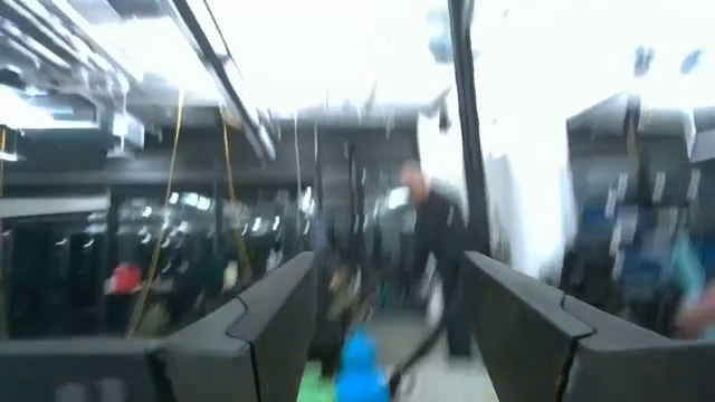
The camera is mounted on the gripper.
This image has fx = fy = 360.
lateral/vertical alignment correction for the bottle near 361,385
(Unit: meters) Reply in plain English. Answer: Correction is 0.009 metres left and 0.337 metres down.
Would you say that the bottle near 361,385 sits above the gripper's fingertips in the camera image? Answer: No.
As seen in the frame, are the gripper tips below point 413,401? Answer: No.
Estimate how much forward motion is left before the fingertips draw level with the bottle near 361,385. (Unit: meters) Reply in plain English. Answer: Around 0.274 metres forward.
